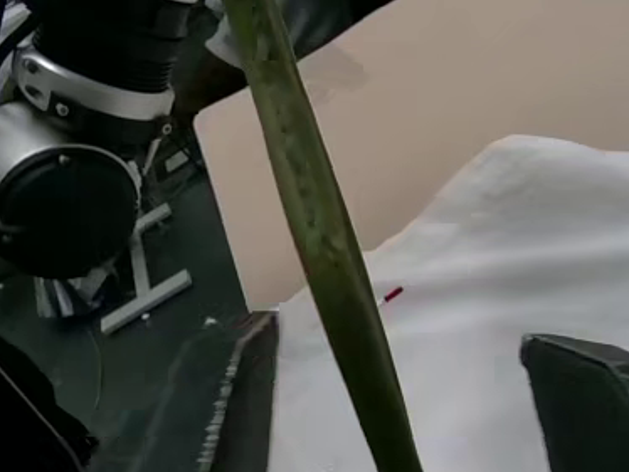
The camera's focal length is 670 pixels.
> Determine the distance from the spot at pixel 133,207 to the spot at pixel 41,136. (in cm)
Roughly 4.9 centimeters
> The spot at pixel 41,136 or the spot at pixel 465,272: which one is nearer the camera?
The spot at pixel 41,136
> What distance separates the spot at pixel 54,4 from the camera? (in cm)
Roughly 26.7 centimeters
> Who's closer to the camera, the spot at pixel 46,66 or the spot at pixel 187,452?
The spot at pixel 187,452
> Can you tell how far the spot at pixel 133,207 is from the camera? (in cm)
Roughly 31.1 centimeters
